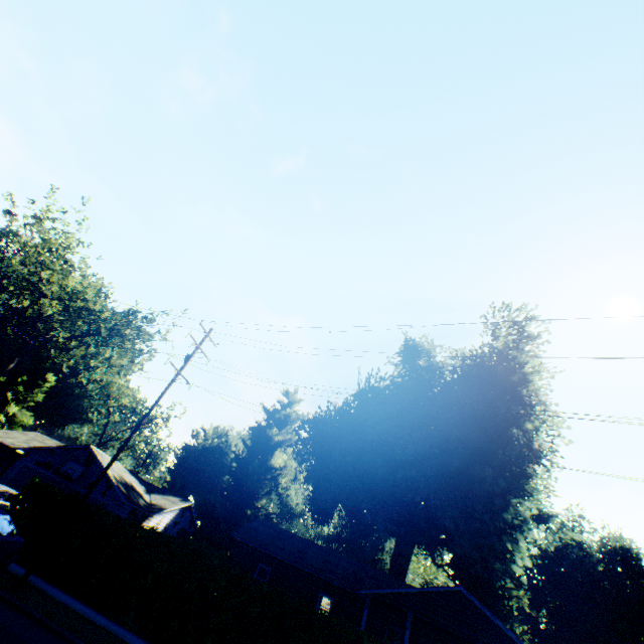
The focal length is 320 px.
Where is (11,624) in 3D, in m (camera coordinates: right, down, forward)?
(-8.34, 8.12, 8.65)

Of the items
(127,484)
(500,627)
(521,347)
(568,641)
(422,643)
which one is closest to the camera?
(500,627)

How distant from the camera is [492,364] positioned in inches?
1160

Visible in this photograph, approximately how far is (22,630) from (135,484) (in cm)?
2254

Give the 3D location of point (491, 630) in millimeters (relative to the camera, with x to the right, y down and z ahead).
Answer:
(9783, 17794, 18578)

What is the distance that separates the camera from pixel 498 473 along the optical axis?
27250 millimetres

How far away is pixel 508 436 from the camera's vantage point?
2586cm

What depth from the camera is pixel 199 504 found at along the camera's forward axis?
3919cm

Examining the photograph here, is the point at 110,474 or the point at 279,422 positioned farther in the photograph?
the point at 279,422

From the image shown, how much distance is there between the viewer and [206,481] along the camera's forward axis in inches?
2084

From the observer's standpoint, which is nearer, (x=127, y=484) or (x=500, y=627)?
(x=500, y=627)

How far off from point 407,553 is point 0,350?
2754 inches

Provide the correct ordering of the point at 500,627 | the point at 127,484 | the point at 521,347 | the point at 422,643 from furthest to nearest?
the point at 521,347 → the point at 127,484 → the point at 422,643 → the point at 500,627

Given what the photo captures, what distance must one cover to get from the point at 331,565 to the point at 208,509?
60.9ft

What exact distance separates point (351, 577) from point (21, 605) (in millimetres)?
21949

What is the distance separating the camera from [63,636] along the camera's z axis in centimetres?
922

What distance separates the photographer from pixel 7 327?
54.9m

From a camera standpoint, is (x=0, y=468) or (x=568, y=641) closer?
(x=0, y=468)

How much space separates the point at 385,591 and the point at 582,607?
40657 mm

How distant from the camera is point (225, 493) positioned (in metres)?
40.0

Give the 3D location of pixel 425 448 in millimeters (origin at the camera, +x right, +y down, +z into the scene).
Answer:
(7963, 9750, 24859)

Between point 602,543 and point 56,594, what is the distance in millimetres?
58052

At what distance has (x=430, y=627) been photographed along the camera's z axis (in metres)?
22.3
